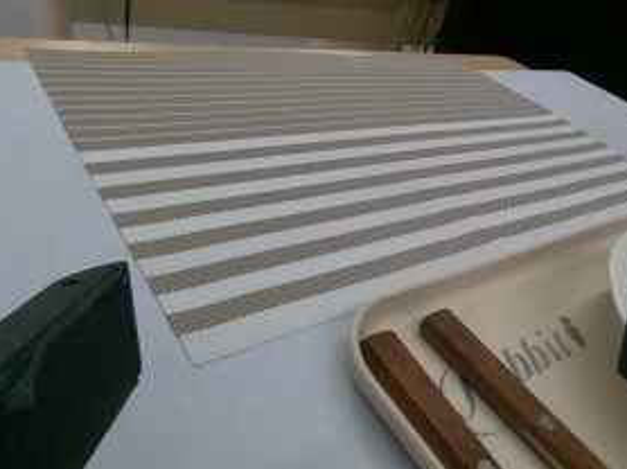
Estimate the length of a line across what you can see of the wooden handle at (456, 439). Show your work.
Actual size ≈ 1.4 cm
Edge pixels: (437, 455), (469, 430)
Apparent size = sqrt((469 - 437)^2 + (455 - 430)^2) = 41 px
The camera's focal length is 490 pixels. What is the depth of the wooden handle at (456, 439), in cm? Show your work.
Depth = focal length * actual size / apparent size = 490 * 1.4 / 41 = 16.7 cm
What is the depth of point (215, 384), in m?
0.17
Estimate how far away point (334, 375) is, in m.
0.19
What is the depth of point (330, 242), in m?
0.25
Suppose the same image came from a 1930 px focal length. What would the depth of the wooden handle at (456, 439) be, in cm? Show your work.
Depth = focal length * actual size / apparent size = 1930 * 1.4 / 41 = 65.9 cm
